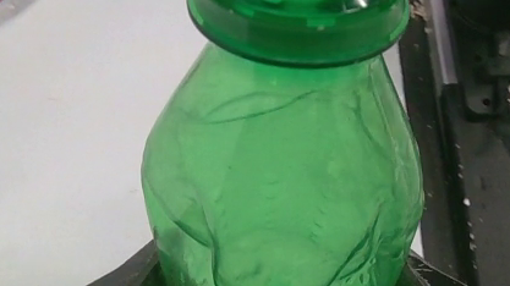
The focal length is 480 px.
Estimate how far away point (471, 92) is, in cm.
36.0
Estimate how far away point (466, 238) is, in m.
0.33
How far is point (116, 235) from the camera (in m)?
0.35
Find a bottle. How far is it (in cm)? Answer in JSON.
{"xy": [283, 183], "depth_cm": 8.1}
